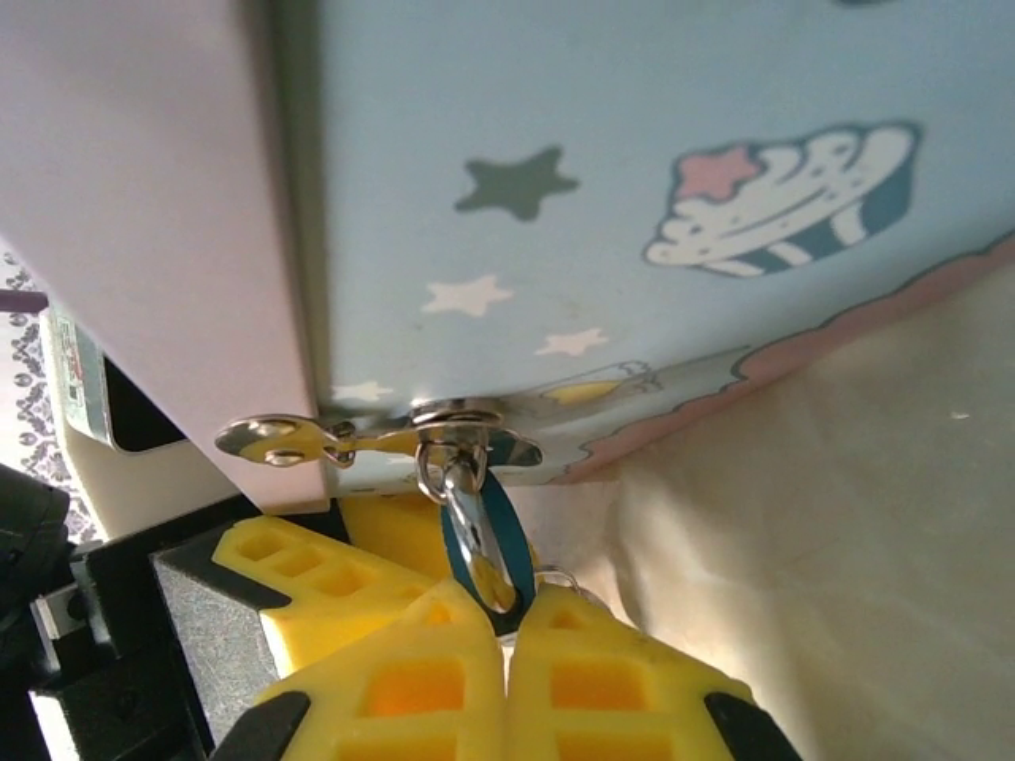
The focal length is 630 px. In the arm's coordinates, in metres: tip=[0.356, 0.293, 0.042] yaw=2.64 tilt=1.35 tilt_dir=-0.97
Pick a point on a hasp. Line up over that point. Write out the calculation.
Hasp: at (373, 436)
Where the gripper would land: (712, 602)
Offset right in the picture ≈ -0.009 m
Offset up in the picture ≈ 0.027 m
Picture right, in the arm's axes = (cos(yaw), sin(yaw)) = (cos(2.64), sin(2.64)) = (-0.877, 0.481)
Picture up, in the arm's axes = (-sin(yaw), cos(yaw)) = (-0.481, -0.877)
Move = offset right · picture right + offset up · picture up = -0.009 · (-0.877, 0.481) + 0.027 · (-0.481, -0.877) = (-0.005, -0.028) m
Target = tip + move = (0.356, 0.293) + (-0.005, -0.028) = (0.351, 0.265) m
Distance to move = √((-0.005)² + (-0.028)²) = 0.028 m
Lined up before moving (within 0.02 m)? 0.028 ≥ 0.02, so no
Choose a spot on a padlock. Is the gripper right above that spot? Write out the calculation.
Padlock: at (481, 547)
Where the gripper would land: (712, 602)
Offset right in the picture ≈ 0.003 m
Offset up in the picture ≈ 0.012 m
Picture right, in the arm's axes = (cos(yaw), sin(yaw)) = (cos(2.64), sin(2.64)) = (-0.877, 0.481)
Picture up, in the arm's axes = (-sin(yaw), cos(yaw)) = (-0.481, -0.877)
Move = offset right · picture right + offset up · picture up = 0.003 · (-0.877, 0.481) + 0.012 · (-0.481, -0.877) = (-0.008, -0.009) m
Target = tip + move = (0.356, 0.293) + (-0.008, -0.009) = (0.348, 0.284) m
Distance to move = √((-0.008)² + (-0.009)²) = 0.012 m
Lined up (within 0.02 m)? 0.012 < 0.02, so yes
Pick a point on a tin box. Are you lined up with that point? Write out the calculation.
Tin box: at (635, 206)
Where the gripper would land: (712, 602)
Offset right in the picture ≈ 0.045 m, ignoring height (the point only appears left of the landing spot because of the viewpoint)
Offset up in the picture ≈ 0.049 m
Picture right, in the arm's axes = (cos(yaw), sin(yaw)) = (cos(2.64), sin(2.64)) = (-0.877, 0.481)
Picture up, in the arm's axes = (-sin(yaw), cos(yaw)) = (-0.481, -0.877)
Move = offset right · picture right + offset up · picture up = 0.045 · (-0.877, 0.481) + 0.049 · (-0.481, -0.877) = (-0.063, -0.021) m
Target = tip + move = (0.356, 0.293) + (-0.063, -0.021) = (0.293, 0.272) m
Distance to move = √((-0.063)² + (-0.021)²) = 0.066 m
Lined up (within 0.02 m)? 0.066 ≥ 0.02, so no
